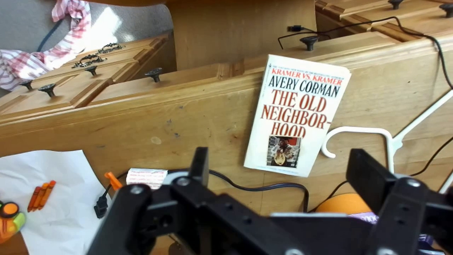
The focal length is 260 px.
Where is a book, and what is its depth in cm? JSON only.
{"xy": [295, 113], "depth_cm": 36.0}
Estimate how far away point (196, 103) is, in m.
0.377
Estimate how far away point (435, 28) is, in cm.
38.0
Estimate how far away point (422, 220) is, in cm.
8.5
